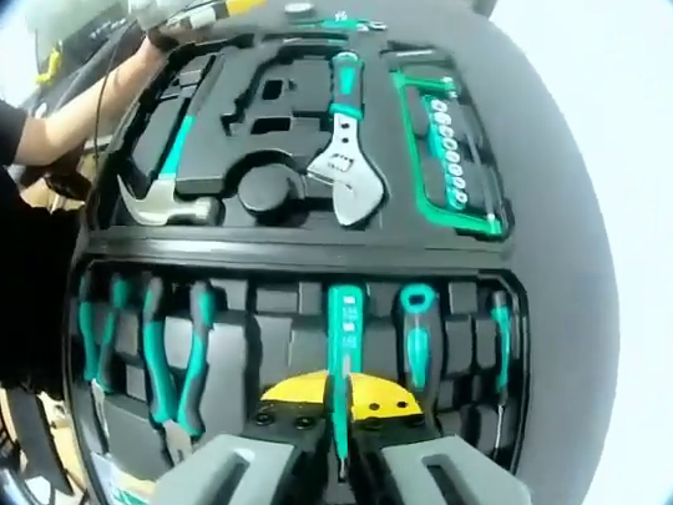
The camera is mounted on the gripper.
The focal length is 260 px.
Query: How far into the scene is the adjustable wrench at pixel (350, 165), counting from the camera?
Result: 0.18 metres
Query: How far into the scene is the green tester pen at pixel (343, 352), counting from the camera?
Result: 0.14 metres
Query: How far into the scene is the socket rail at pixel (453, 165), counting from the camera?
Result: 0.18 metres
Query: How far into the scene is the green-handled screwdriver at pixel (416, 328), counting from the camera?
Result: 0.15 metres
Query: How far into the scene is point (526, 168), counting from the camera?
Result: 0.21 metres
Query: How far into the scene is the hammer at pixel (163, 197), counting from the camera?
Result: 0.16 metres
